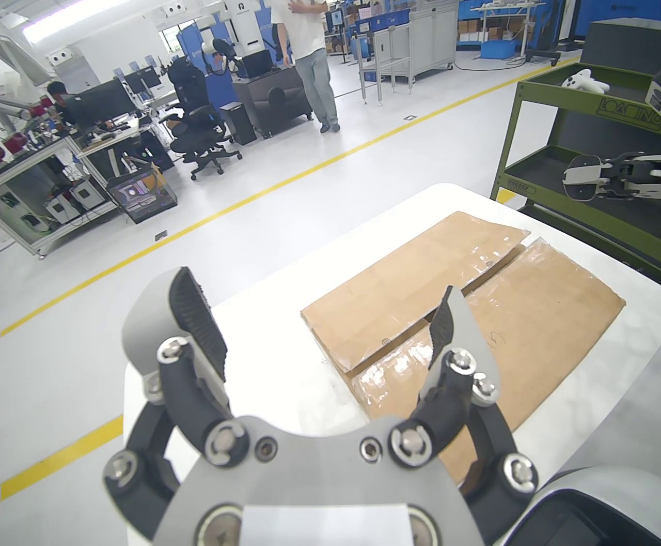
point (91, 252) z distance from camera ... 91.1 inches.
the pen scrawl @ (496, 339) range from camera ... 10.1 inches.
Distance (point (182, 285), the pen scrawl @ (496, 339)) ... 11.7 inches.
point (248, 346) depth from viewpoint ... 19.9 inches.
